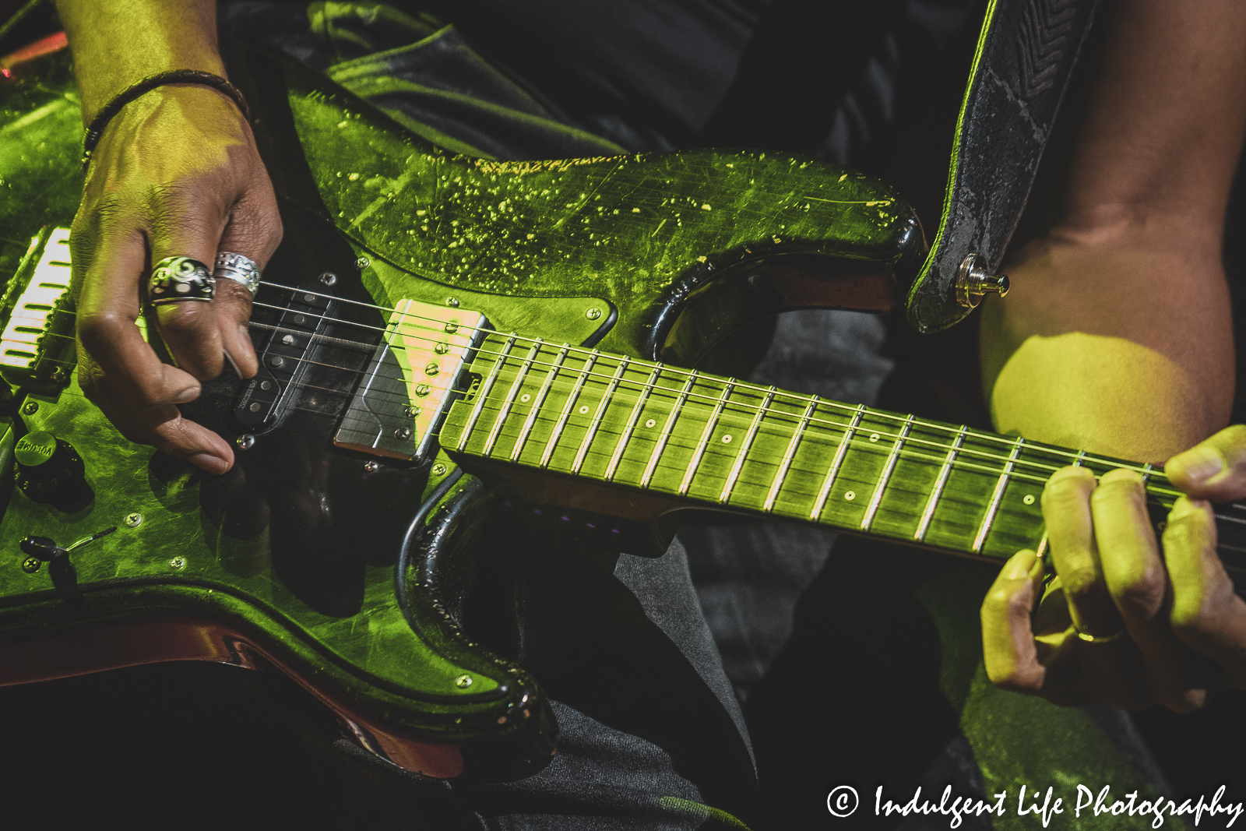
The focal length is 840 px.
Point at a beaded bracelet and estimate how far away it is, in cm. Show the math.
Location: (151, 86)
Edge pixels: (86, 128), (228, 81)
Size in the image = sqrt((228 - 86)^2 + (128 - 81)^2) = 150 px
Actual size ≈ 5.8 cm
Depth = focal length * actual size / size in the image = 840 * 5.8 / 150 = 32.5 cm
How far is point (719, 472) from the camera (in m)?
0.254
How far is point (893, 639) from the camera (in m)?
0.407
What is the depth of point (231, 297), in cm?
28.6
